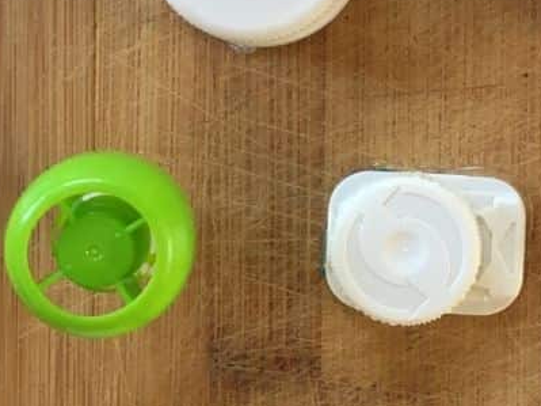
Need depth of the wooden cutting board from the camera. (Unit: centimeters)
37.5 centimeters
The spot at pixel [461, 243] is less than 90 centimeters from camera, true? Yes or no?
yes
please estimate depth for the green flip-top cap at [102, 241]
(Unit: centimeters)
34.0 centimeters
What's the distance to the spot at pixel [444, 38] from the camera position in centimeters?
37.5 centimeters
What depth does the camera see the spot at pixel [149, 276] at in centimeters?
35.1 centimeters
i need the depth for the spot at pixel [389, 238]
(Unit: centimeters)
35.6 centimeters
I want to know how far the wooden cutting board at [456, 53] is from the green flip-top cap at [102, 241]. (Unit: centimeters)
9.2 centimeters
